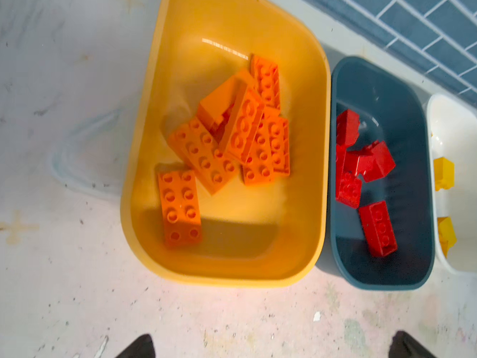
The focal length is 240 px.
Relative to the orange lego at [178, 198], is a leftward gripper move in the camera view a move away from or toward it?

Toward.

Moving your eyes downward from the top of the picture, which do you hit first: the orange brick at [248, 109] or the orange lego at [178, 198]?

The orange brick.

